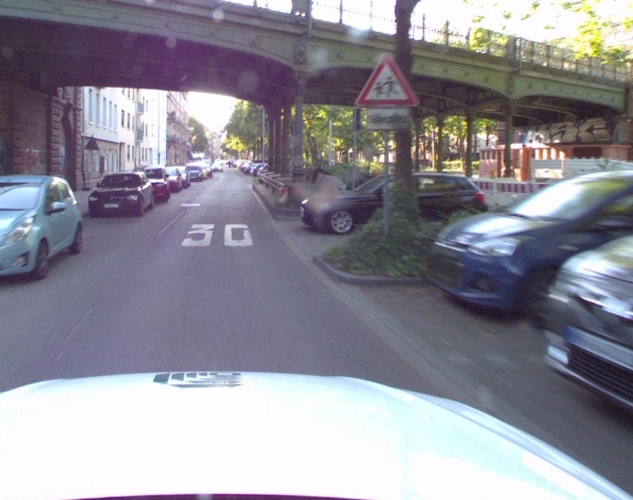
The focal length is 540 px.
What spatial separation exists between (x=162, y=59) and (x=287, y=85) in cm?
574

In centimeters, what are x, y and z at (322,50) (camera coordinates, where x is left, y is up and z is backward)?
(-12, 684, -1849)

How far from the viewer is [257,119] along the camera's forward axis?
44070 millimetres

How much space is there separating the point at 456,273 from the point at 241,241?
625cm

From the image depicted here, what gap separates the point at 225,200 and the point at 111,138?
16502 millimetres

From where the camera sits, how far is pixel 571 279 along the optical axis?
404cm

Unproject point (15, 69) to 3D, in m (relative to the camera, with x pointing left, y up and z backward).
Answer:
(10.91, 6.35, -16.94)

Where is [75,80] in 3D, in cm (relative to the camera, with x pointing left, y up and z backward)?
(1086, 744, -2173)

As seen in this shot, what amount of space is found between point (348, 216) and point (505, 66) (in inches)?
688

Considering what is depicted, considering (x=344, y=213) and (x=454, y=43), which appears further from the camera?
(x=454, y=43)

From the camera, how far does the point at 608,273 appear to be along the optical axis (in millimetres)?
3853

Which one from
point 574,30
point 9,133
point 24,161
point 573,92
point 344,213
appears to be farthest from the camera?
point 573,92

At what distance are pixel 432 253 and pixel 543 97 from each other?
102 ft

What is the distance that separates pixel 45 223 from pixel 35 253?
0.63 metres

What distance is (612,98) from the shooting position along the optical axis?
115 feet

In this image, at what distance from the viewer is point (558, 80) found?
1199 inches

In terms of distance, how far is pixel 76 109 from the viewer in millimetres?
24706

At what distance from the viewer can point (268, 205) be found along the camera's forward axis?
61.3 ft

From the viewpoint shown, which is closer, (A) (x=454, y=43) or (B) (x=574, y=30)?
(B) (x=574, y=30)

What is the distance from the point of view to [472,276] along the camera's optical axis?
603 cm

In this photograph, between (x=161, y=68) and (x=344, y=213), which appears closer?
(x=344, y=213)

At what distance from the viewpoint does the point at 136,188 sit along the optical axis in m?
16.8

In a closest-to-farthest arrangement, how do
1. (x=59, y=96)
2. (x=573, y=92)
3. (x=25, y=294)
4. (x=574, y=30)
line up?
(x=25, y=294)
(x=574, y=30)
(x=59, y=96)
(x=573, y=92)
